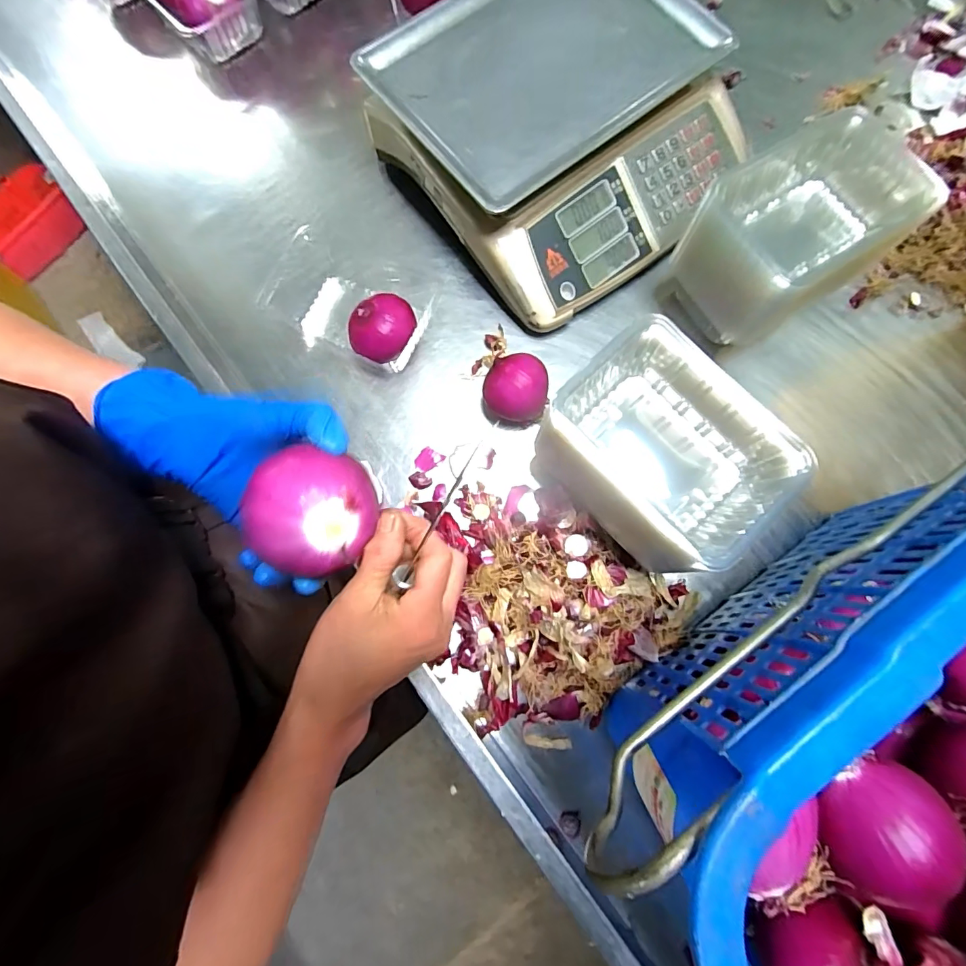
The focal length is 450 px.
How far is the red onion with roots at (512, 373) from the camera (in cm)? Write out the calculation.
Edge pixels: (499, 326), (499, 424)
Real span ≈ 10.5 cm
Span in pixels = 424 - 326 = 98 px
Depth = focal length * real span / span in pixels = 450 * 10.5 / 98 = 48.2 cm
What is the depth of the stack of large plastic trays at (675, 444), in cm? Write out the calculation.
Edge pixels: (578, 372), (758, 538)
Real span ≈ 22.9 cm
Span in pixels = sqrt((758 - 578)^2 + (538 - 372)^2) = 245 px
Depth = focal length * real span / span in pixels = 450 * 22.9 / 245 = 42.1 cm
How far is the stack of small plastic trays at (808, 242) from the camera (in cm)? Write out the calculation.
Edge pixels: (677, 299), (911, 149)
Real span ≈ 29.0 cm
Span in pixels = sqrt((911 - 677)^2 + (299 - 149)^2) = 278 px
Depth = focal length * real span / span in pixels = 450 * 29.0 / 278 = 46.9 cm
